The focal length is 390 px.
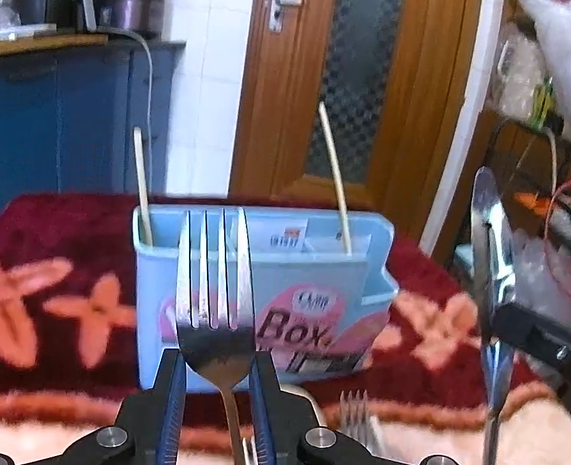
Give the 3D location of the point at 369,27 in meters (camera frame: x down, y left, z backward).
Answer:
(-0.758, -0.337, -1.313)

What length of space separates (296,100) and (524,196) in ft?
3.30

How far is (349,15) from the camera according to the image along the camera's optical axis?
4.243 ft

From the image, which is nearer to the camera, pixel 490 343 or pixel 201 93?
pixel 490 343

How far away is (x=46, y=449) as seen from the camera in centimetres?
18.1

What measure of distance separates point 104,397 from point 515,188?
0.70 m

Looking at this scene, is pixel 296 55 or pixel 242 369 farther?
pixel 296 55

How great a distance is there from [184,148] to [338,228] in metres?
1.46

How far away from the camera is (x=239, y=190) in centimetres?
161.9

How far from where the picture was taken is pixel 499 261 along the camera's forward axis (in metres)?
0.17

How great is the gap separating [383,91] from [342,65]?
0.18 metres

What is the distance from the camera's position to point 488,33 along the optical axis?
49.84 inches

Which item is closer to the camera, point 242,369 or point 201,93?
point 242,369

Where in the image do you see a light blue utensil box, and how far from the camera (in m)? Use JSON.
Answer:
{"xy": [313, 295], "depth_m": 0.251}

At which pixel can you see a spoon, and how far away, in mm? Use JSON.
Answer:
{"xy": [488, 231], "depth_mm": 171}

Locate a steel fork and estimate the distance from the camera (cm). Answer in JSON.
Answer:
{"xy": [216, 344], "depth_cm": 11.8}

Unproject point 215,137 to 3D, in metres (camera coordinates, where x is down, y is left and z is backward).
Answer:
(-0.400, 0.285, -1.610)

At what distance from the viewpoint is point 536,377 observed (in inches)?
13.47

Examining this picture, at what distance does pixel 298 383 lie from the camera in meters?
0.29

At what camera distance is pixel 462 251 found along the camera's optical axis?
709 millimetres

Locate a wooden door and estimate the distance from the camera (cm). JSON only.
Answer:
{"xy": [364, 14], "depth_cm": 128.8}
